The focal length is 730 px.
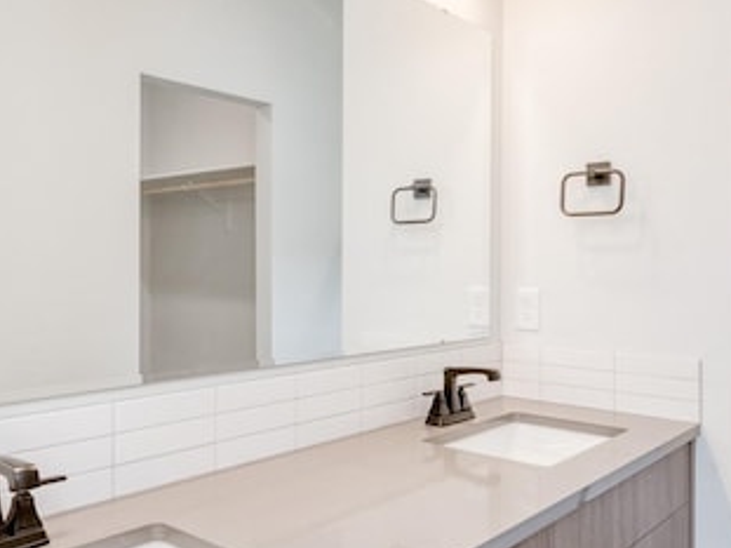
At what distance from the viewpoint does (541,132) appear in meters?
2.06

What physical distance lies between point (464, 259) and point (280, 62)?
30.7 inches

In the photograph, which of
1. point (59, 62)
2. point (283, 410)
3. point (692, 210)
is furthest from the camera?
point (692, 210)

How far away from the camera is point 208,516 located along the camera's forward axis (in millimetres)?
1083

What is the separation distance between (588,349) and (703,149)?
58 centimetres

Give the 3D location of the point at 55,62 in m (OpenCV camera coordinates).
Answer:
(-0.49, -0.33, 1.13)

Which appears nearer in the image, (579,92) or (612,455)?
(612,455)

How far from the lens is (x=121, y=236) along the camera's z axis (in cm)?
122

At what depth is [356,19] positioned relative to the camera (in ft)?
5.58

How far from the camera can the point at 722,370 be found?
177cm

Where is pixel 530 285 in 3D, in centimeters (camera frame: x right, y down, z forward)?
(47, 3, 208)

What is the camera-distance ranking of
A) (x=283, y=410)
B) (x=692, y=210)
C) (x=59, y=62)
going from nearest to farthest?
1. (x=59, y=62)
2. (x=283, y=410)
3. (x=692, y=210)

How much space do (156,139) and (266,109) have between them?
0.98 feet

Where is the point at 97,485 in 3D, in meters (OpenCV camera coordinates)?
(-0.42, 0.33, 1.14)

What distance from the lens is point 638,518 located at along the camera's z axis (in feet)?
4.94

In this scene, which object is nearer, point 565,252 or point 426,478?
point 426,478

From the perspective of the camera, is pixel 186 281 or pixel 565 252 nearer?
pixel 186 281

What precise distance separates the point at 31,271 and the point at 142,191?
234 millimetres

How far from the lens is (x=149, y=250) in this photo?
1.27 m

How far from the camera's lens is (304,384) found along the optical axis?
1.50 meters

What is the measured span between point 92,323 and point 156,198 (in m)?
0.25

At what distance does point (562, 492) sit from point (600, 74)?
1.20 m

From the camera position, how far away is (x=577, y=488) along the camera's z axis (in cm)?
123
